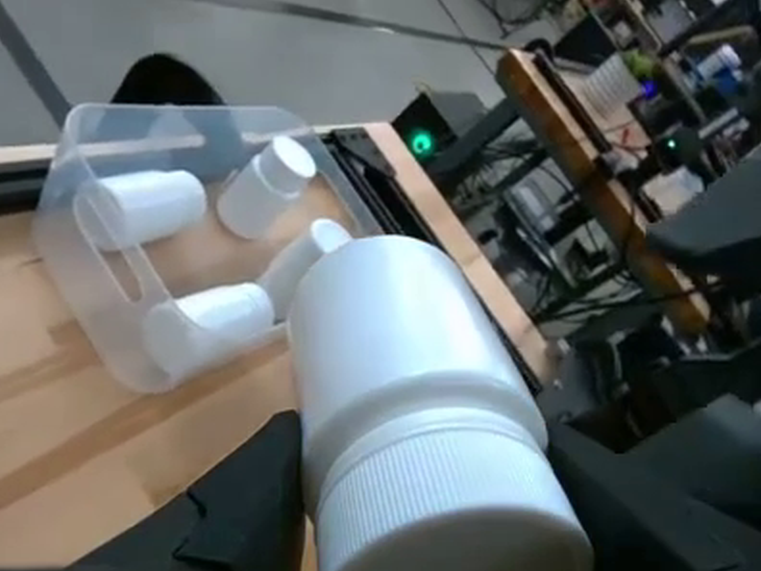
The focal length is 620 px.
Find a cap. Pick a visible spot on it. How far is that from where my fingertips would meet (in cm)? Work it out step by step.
Where the fingertips would meet: pixel (430, 452), depth ~ 11.0 cm
Cap: pixel (452, 539), depth ~ 7.5 cm
Forward = object depth - fingertip depth = 7.5 - 11.0 = -3.5 cm
Right of the fingertips ~ -0.1 cm
Down from the fingertips ~ 0.4 cm
Total distance = sqrt(forward**2 + right**2 + down**2) = sqrt((-3.5)**2 + (-0.1)**2 + 0.4**2) = 3.5 cm
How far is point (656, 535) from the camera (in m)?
0.067
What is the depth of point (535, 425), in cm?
9.2
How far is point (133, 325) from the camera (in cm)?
33.1
